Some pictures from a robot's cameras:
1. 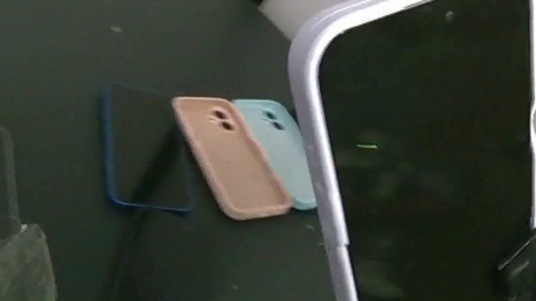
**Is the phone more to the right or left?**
right

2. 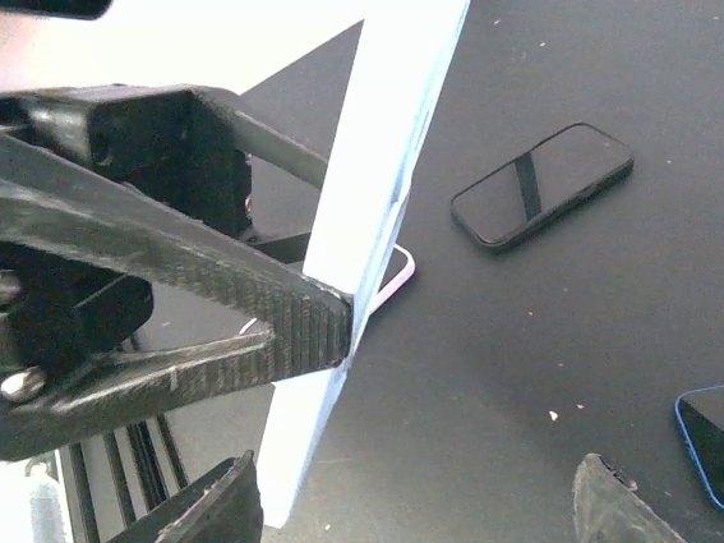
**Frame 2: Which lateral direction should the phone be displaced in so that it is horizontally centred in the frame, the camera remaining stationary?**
left

